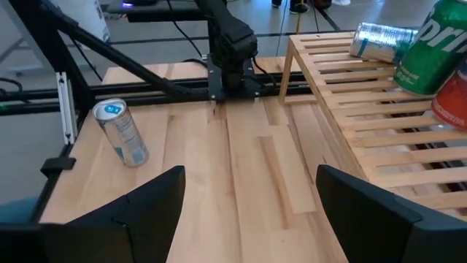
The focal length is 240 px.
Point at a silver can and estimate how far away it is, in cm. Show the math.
Pixel: (111, 112)
Endpoints: (108, 139), (135, 125)
Span in pixels = √((135 - 108)² + (139 - 125)²) = 30 px
Physical span ≈ 5.0 cm
Depth = focal length × physical span / span in pixels = 240 × 5.0 / 30 = 40.0 cm
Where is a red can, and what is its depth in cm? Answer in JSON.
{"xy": [449, 101], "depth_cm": 28.4}
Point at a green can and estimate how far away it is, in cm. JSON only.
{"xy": [432, 58], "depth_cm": 29.5}
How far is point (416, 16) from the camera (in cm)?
283.1
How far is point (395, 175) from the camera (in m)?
0.251
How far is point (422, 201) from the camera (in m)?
0.231
